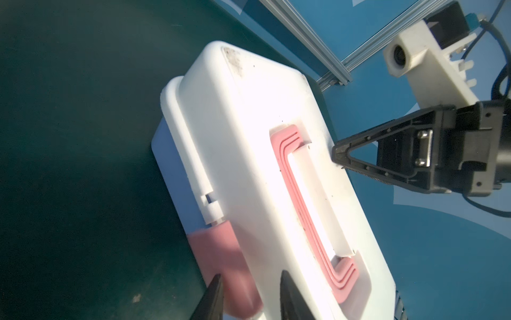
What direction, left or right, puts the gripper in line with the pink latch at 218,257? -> left
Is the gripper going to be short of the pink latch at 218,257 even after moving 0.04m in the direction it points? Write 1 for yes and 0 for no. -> 0
